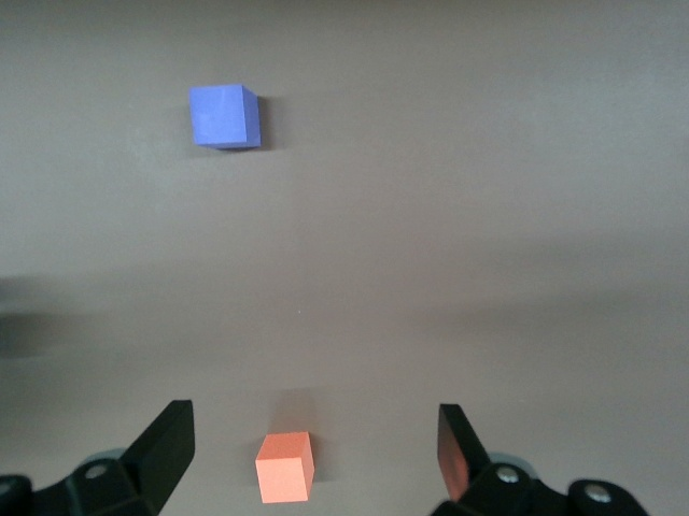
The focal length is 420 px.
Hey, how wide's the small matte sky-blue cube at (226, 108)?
It measures about 2.9 inches.
